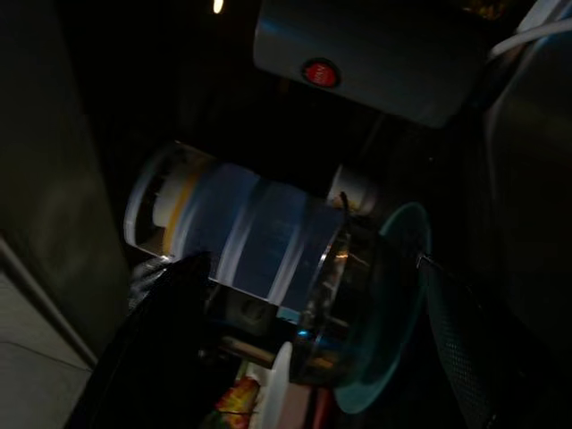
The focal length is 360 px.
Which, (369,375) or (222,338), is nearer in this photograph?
(369,375)

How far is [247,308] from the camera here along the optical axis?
88.9 centimetres

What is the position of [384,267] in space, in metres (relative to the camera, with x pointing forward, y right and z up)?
(0.298, 0.083, -0.050)

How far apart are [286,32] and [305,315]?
0.313 meters

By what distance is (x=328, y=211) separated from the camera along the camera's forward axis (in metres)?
0.688

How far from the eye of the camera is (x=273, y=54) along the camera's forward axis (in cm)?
41.5

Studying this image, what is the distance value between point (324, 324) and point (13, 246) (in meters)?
0.701

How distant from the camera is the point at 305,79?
42.8 centimetres

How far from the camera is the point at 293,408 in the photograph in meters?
0.464

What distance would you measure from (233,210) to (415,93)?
1.238 feet

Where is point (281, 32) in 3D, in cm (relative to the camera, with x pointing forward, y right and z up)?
(39.0, -0.3, 19.0)

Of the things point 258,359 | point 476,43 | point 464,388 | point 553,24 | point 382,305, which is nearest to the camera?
point 464,388

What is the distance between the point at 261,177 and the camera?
2.349 feet

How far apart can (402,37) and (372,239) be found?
0.223 metres

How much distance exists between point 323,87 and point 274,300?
407 mm

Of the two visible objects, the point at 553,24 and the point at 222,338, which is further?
the point at 222,338

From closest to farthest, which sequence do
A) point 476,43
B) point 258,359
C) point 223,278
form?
point 476,43
point 223,278
point 258,359

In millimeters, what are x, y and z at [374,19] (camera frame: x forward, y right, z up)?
(376, 94, 197)

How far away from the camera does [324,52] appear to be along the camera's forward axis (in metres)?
0.390

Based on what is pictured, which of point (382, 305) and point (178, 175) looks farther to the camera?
point (178, 175)

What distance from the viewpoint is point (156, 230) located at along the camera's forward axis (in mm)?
737

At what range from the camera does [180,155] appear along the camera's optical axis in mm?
708

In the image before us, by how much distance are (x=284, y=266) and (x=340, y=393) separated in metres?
0.304
